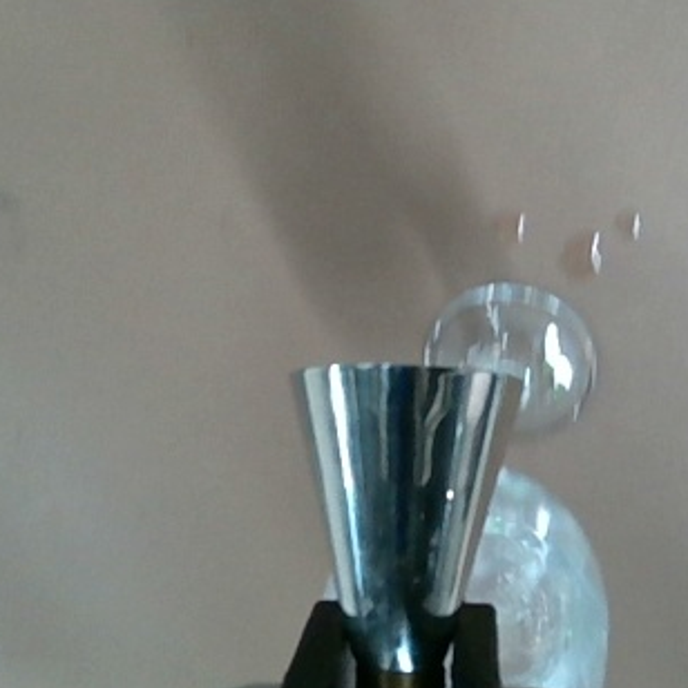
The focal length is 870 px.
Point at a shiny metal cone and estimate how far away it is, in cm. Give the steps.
Location: (407, 438)
Edge pixels: (408, 367), (408, 671)
Size in pixels = 671 - 367 = 304 px
True size ≈ 5.0 cm
Depth = focal length * true size / size in pixels = 870 * 5.0 / 304 = 14.3 cm
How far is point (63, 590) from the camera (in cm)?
46.3
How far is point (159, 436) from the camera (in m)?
0.402
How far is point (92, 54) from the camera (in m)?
0.318
